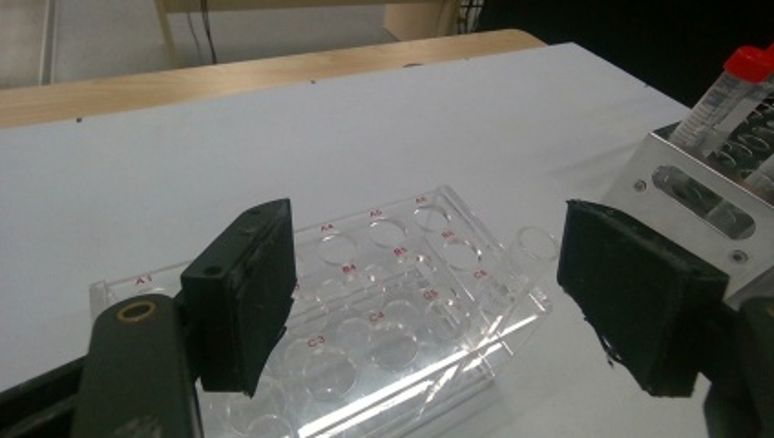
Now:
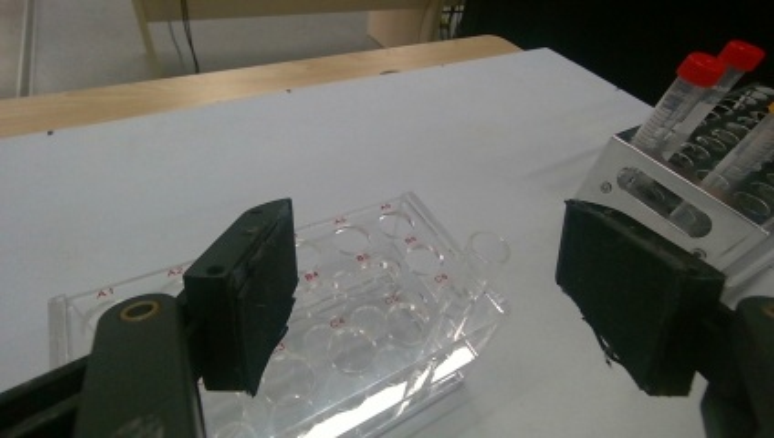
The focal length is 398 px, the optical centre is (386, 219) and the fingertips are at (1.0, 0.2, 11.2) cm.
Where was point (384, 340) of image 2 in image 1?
[421, 335]
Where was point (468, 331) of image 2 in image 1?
[506, 328]
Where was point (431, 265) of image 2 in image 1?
[469, 260]
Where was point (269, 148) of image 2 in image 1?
[294, 139]
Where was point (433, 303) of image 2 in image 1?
[468, 299]
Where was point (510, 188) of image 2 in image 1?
[539, 185]
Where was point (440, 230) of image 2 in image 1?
[478, 225]
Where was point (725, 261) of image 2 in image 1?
[769, 264]
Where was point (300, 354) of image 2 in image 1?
[336, 347]
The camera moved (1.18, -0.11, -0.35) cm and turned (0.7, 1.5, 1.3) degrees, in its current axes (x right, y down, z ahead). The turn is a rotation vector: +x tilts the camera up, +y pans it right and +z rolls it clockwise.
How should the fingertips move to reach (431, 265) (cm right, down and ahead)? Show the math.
In image 1: (469, 260)
Lens distortion: small
Corrected for the turn = (469, 260) rotated by (-0.7, -1.5, -1.3) degrees = (459, 263)
Parallax in x = 459 - 431 = 28 px
Pixels from centre = 459 - 386 = 73 px
Depth = (focal length * move right - pixels from centre * move ahead) / parallax = (398 * 1.18 - 73 * (-0.35)) / 28 = (469.64 - (-25.55)) / 28 = 495.19 / 28 = 17.7 cm
Right of the camera = (x - centre x) * depth / focal length = (431 - 386) * 17.7 / 398 = 2.0 cm
Down from the camera = (y - centre y) * depth / focal length = (265 - 219) * 17.7 / 398 = 2.0 cm
Offset = (right, down, depth) - fingertips = (2.0, 2.0, 17.7) - (1.0, 0.2, 11.2) = (1.0, 1.8, 6.5) cm
Between the fingers? no
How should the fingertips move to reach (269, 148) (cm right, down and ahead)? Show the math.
In image 1: (294, 139)
Lens distortion: small, but there's too little parallax to triangulate reliably
Depth by eye ~ 33.3 cm
Right of the camera = (x - centre x) * depth / focal length = (269 - 386) * 33.3 / 398 = -9.8 cm
Down from the camera = (y - centre y) * depth / focal length = (148 - 219) * 33.3 / 398 = -5.9 cm
Offset = (right, down, depth) - fingertips = (-9.8, -5.9, 33.3) - (1.0, 0.2, 11.2) = (-10.8, -6.1, 22.1) cm
Between the fingers? no
